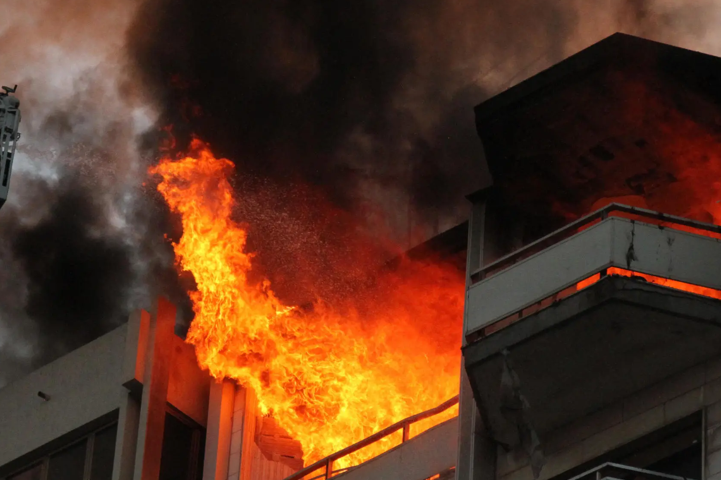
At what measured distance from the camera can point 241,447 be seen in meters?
29.5

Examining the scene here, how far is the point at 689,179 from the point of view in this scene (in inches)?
1070

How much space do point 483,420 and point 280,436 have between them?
4.60 metres

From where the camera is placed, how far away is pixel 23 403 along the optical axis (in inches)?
1239

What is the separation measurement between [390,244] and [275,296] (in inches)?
72.4

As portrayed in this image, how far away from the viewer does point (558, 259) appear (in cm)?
2536

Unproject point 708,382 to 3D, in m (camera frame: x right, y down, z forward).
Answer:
(3.64, 1.50, 24.55)

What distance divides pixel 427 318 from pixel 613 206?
5.22 metres

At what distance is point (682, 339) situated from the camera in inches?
966

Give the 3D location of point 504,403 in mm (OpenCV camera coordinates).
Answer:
(1581, 1799, 25616)

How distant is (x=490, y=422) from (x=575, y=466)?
116cm

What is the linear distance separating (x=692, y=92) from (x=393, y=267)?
16.8 ft

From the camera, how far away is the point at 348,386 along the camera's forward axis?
30.2 metres

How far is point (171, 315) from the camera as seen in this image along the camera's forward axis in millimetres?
30432

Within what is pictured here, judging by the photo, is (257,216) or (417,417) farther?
(257,216)

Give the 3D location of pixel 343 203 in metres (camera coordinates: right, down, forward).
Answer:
(-0.25, -0.52, 33.42)

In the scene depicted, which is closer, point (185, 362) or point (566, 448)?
point (566, 448)

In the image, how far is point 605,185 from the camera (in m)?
27.9

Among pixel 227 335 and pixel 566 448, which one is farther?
pixel 227 335

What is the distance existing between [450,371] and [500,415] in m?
4.21

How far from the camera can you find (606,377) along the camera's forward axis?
25184 millimetres
